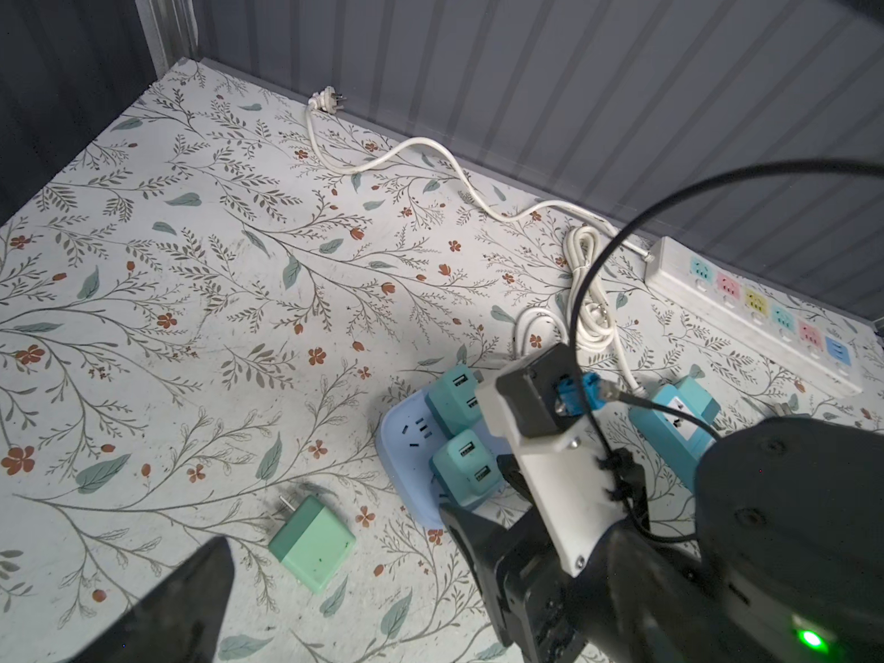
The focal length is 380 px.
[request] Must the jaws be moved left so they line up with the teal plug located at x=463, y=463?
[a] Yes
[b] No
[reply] [b]
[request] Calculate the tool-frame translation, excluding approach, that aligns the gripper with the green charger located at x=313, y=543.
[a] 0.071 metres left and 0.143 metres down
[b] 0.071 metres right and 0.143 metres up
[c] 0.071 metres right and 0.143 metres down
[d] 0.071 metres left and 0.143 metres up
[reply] [a]
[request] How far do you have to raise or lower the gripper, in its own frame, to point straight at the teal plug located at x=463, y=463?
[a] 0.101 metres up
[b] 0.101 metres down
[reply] [b]
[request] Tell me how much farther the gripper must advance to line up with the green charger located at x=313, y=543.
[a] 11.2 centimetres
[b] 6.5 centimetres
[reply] [a]
